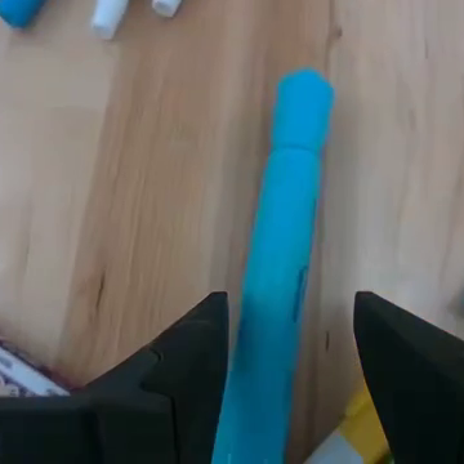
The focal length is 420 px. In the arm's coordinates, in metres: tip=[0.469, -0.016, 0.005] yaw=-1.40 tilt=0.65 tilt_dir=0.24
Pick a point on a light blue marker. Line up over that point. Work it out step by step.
Light blue marker: at (289, 193)
Spot straight below the gripper: (291, 304)
Offset right in the image: about -0.001 m
Offset up in the image: about 0.032 m
Image right, in the arm's axes = (cos(yaw), sin(yaw)) = (cos(-1.40), sin(-1.40)) = (0.170, -0.985)
Image up, in the arm's axes = (-sin(yaw), cos(yaw)) = (0.985, 0.170)
Move = offset right * image right + offset up * image up = -0.001 * (0.170, -0.985) + 0.032 * (0.985, 0.170) = (0.031, 0.006) m
New position = tip + move = (0.469, -0.016) + (0.031, 0.006) = (0.500, -0.010) m
Distance to move = sqrt(0.031^2 + 0.006^2) = 0.032 m
Lined up to begin with (within 0.02 m)? 0.032 >= 0.02, so no
